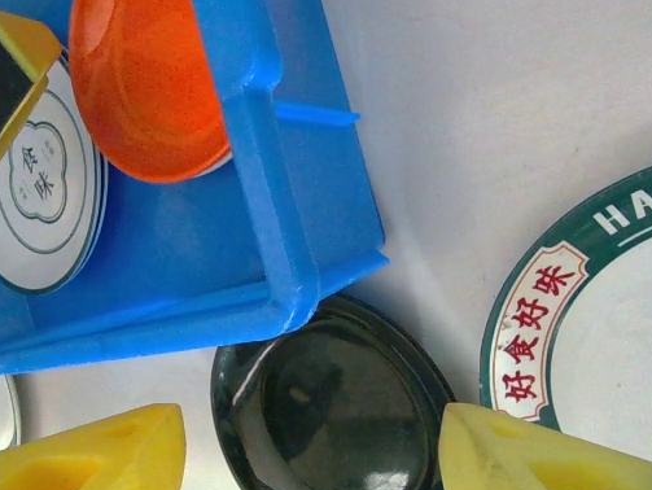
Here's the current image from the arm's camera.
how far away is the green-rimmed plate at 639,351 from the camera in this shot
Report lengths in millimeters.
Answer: 189
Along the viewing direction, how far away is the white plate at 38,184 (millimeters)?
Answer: 353
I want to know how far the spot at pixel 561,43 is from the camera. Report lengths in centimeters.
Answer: 19.2
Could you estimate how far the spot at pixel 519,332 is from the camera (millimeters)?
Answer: 203
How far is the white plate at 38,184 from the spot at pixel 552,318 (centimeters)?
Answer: 33.8
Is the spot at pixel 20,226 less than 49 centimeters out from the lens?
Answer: yes
